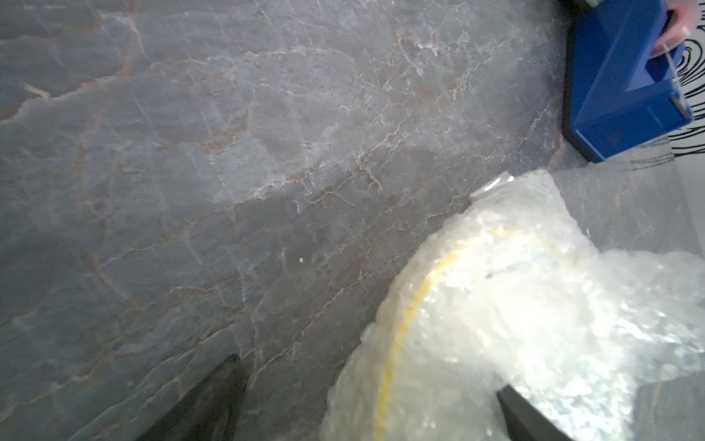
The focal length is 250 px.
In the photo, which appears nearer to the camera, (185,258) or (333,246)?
(185,258)

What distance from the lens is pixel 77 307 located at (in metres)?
0.079

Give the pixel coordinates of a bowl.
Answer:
(496, 317)

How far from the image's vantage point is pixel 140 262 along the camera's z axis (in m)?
0.087

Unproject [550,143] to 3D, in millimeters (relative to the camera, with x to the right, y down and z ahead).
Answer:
(180, -66, 221)

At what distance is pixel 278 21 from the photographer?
0.122m

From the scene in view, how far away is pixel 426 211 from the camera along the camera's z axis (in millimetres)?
147

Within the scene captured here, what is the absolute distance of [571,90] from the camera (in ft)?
0.795

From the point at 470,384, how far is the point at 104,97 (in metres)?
0.165

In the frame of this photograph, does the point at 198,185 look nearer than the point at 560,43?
Yes

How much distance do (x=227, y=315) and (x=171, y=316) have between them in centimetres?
1.8

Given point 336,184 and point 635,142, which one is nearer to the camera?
point 336,184

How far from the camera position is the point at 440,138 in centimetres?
16.0

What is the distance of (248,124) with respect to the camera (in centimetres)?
11.0

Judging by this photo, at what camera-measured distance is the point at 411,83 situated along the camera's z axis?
6.12 inches

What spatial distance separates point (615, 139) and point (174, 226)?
336 millimetres

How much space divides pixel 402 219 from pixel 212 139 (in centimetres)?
9.9

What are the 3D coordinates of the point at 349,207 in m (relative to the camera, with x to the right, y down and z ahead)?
(-0.001, -0.007, 0.126)
